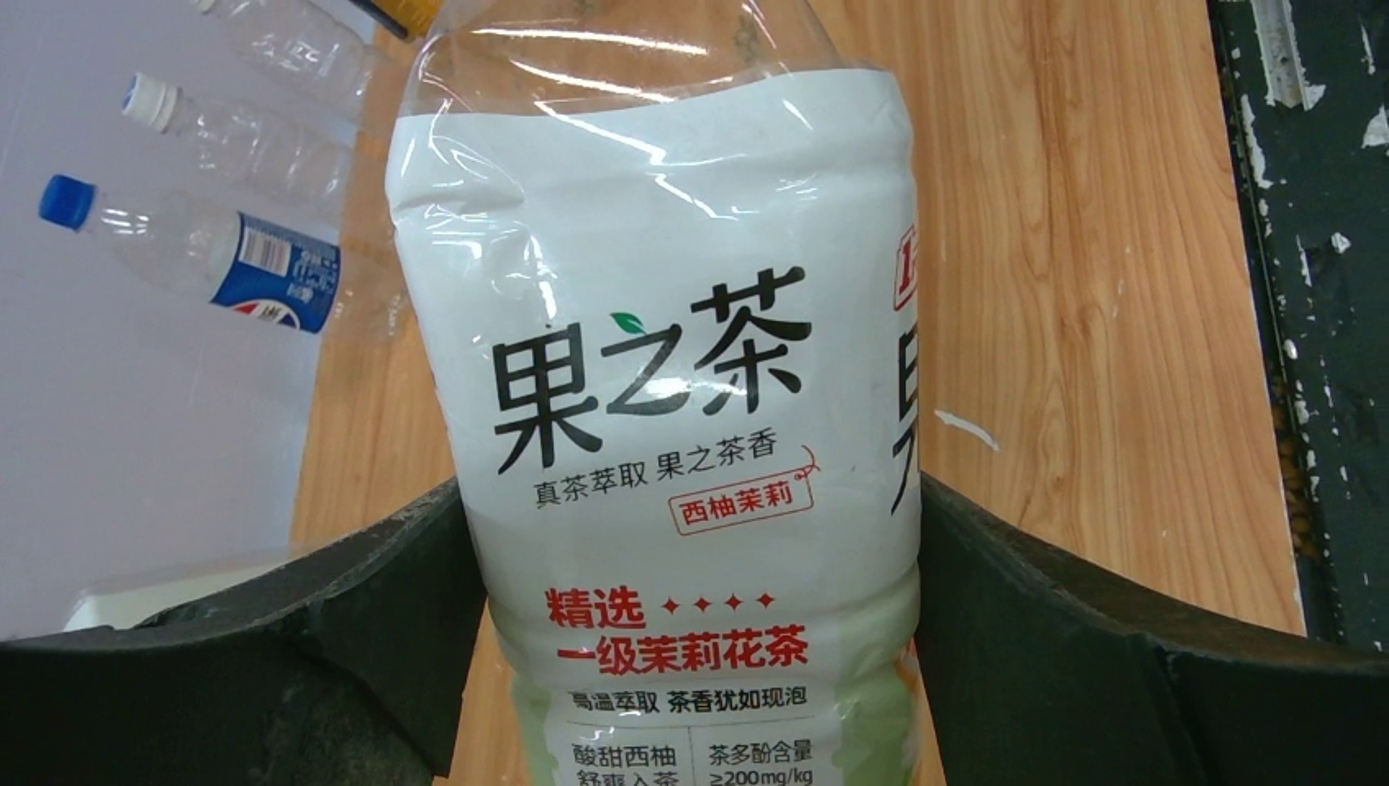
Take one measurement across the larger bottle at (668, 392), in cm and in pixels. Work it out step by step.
Physical size ≈ 7.1 cm
Edge pixels: (440, 395), (916, 390)
Apparent size = √((916 − 440)² + (395 − 390)²) = 476 px
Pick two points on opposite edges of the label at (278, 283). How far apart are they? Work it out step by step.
Physical size ≈ 6.8 cm
Edge pixels: (267, 319), (296, 232)
Apparent size = √((296 − 267)² + (319 − 232)²) = 92 px
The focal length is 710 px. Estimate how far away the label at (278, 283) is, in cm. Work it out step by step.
Depth = focal length × physical size ÷ apparent size = 710 × 6.8 ÷ 92 = 52.5 cm
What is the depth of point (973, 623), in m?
0.108
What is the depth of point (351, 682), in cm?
8.3
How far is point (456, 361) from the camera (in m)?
0.104
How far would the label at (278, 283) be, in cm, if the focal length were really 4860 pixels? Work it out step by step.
Depth = focal length × physical size ÷ apparent size = 4860 × 6.8 ÷ 92 = 359.2 cm
